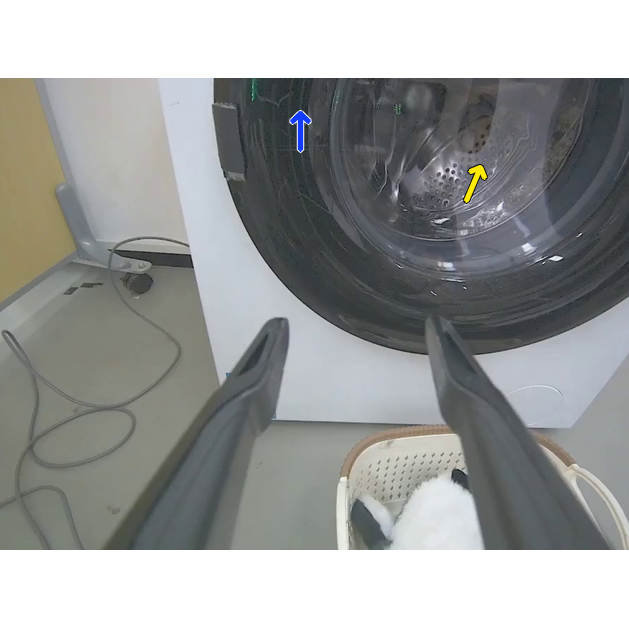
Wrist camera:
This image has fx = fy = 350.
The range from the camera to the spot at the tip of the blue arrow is 30.5 cm.
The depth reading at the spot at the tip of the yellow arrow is 36.7 cm.
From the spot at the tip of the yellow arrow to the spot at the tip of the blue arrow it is 21.0 cm.
